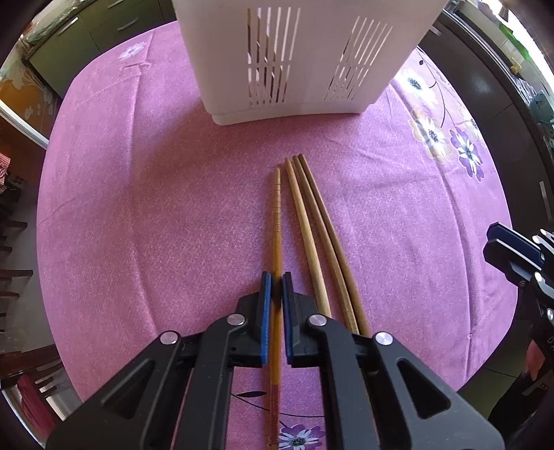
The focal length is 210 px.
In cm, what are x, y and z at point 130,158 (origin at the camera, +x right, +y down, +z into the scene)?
(-11.7, -5.5, 13.8)

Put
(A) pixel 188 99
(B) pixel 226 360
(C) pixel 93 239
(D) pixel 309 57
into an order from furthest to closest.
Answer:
1. (A) pixel 188 99
2. (C) pixel 93 239
3. (D) pixel 309 57
4. (B) pixel 226 360

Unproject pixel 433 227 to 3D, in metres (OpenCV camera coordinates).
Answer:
(0.136, 0.001, 0.146)

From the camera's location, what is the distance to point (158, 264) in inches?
4.99

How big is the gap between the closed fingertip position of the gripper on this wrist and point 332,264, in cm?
3.9

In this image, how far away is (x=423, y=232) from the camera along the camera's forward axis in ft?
0.47

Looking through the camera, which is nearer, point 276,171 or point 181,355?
point 181,355

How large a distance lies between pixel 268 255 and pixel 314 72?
11.9 cm

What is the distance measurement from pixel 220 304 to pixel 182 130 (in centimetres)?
13.2

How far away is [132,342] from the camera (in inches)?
4.51

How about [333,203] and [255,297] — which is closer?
[255,297]

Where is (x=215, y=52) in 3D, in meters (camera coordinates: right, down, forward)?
(-0.029, -0.085, 0.075)

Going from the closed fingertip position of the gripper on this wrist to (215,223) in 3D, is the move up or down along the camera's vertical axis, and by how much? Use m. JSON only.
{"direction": "up", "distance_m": 0.037}

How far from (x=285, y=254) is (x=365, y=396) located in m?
0.10

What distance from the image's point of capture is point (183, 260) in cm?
12.9

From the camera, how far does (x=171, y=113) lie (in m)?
0.15

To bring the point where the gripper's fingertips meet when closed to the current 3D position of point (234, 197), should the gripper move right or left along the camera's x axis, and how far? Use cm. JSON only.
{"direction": "left", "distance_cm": 2.6}

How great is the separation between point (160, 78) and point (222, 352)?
236mm

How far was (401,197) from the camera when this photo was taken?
5.81 inches

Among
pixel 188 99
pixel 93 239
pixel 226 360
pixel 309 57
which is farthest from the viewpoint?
pixel 188 99

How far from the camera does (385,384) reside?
4.7 cm

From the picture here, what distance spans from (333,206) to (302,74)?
0.295 feet

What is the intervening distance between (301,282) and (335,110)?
13.5 cm

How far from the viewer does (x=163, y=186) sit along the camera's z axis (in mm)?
136

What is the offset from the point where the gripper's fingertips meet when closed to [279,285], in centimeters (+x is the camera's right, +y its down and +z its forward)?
(0.3, 0.0, -0.9)

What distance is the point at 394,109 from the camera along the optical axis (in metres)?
0.16
